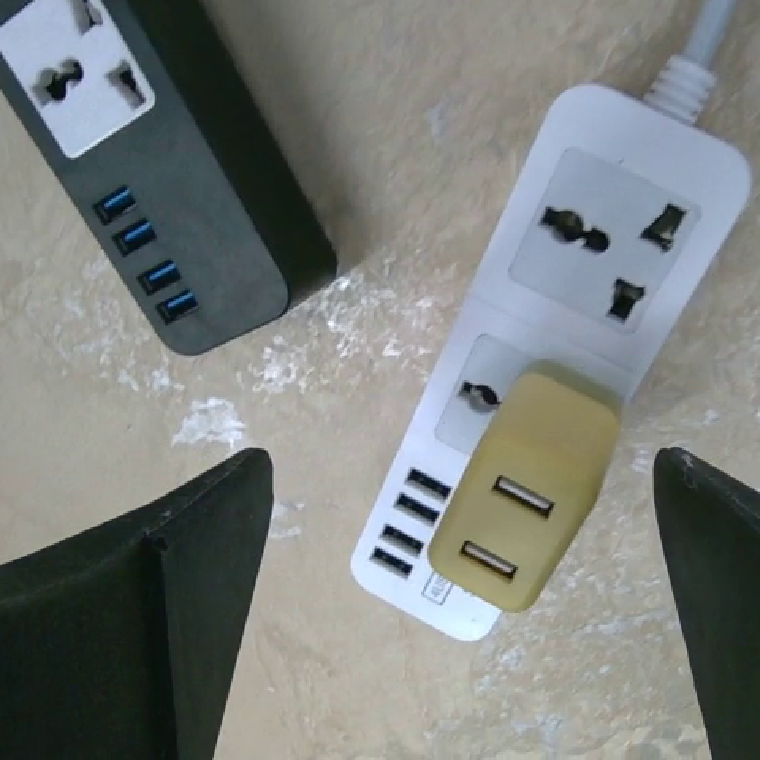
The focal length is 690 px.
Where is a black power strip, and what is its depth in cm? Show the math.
Location: (114, 75)
Endpoints: (65, 189), (240, 78)
Span in pixels = √((240 − 65)² + (189 − 78)²) = 207 px
True span ≈ 5.6 cm
Distance from the camera = focal length × true span ÷ span in pixels = 690 × 5.6 ÷ 207 = 18.7 cm
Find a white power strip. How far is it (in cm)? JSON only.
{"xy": [632, 189], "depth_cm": 15.4}
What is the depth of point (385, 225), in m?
0.204
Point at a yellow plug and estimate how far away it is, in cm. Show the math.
Location: (524, 497)
Endpoints: (474, 454), (586, 517)
Span in pixels = √((586 − 474)² + (517 − 454)²) = 129 px
True span ≈ 2.7 cm
Distance from the camera = focal length × true span ÷ span in pixels = 690 × 2.7 ÷ 129 = 14.4 cm
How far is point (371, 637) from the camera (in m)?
0.262
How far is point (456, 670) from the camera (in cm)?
25.7
